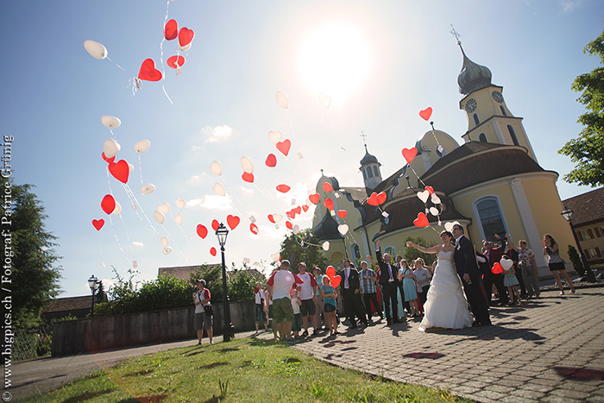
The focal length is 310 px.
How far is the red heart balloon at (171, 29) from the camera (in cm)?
590.6
